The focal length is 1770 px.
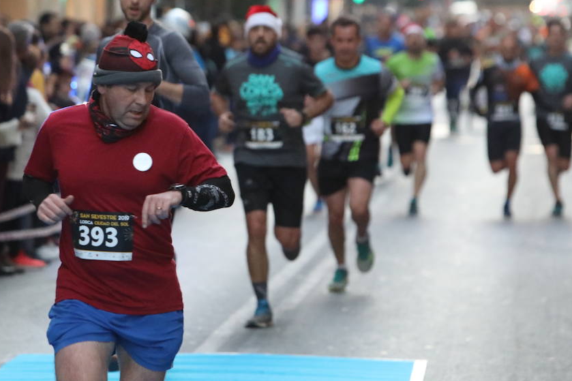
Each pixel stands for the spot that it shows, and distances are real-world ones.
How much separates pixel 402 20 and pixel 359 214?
34421 mm

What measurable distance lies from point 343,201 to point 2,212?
2790 millimetres

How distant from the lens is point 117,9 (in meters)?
54.9

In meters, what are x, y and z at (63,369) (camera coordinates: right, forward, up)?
(-0.73, 5.85, -0.59)

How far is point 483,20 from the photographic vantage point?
236 ft

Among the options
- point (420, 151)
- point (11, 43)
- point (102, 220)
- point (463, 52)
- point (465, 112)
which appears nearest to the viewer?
point (102, 220)

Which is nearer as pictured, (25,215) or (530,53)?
(25,215)

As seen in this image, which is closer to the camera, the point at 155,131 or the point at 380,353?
the point at 155,131

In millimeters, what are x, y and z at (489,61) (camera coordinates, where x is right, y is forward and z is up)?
(2189, 19160, 1389)

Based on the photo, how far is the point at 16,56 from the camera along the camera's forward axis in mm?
13303

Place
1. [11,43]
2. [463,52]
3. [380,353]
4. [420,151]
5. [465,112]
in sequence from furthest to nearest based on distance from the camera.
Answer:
[465,112] > [463,52] > [420,151] > [11,43] > [380,353]

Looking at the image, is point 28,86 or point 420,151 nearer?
point 28,86

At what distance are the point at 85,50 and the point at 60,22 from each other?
3.73 ft

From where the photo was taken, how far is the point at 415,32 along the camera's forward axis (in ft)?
64.1

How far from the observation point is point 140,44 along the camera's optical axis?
6.05 m

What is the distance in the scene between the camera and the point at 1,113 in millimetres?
13139

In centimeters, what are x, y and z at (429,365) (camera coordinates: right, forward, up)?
(79, 982, -96)

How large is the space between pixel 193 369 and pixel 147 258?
3433mm

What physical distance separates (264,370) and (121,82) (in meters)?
3.83

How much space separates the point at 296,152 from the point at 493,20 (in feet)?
116

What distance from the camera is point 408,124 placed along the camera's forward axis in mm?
18868

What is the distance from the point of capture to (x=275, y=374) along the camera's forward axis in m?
9.35

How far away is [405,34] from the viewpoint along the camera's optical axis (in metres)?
20.2
